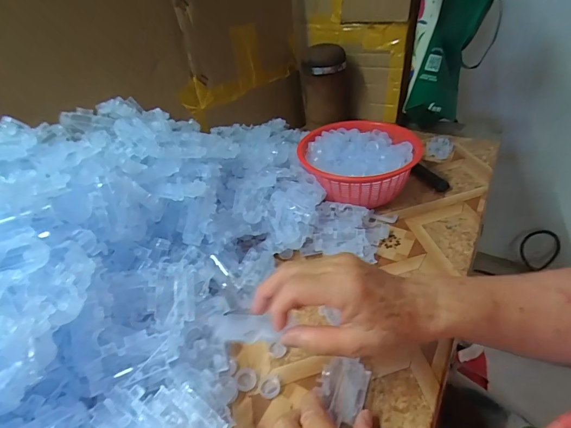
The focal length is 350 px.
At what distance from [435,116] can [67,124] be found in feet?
2.147

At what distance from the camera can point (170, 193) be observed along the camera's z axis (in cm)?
39.7

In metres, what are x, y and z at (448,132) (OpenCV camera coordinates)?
(0.344, -0.172, 0.738)

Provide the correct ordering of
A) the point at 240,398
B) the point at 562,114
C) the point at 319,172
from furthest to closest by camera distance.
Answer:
the point at 562,114 > the point at 319,172 > the point at 240,398

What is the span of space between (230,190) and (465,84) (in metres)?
0.647

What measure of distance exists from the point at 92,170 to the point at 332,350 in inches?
11.61

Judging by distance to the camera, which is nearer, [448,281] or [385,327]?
[385,327]

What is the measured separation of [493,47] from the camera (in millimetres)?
723

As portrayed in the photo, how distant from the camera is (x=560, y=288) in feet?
0.994

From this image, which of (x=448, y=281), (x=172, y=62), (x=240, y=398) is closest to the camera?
(x=448, y=281)

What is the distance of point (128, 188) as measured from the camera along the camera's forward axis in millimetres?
373

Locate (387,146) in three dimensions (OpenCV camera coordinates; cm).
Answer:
(16.9, -11.2, 58.2)

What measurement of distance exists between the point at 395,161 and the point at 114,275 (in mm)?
419

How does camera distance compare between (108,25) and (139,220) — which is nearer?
(139,220)

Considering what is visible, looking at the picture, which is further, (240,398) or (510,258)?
(510,258)

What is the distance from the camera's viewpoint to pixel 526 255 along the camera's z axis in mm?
1306

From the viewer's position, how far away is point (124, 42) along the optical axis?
541 mm

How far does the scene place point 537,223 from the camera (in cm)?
124.9

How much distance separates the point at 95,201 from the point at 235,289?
0.178m

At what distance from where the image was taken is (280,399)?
333 millimetres

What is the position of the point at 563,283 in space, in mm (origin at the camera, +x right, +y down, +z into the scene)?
(245, 61, 308)

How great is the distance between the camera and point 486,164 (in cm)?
60.8

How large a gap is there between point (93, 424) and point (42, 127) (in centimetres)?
38.3
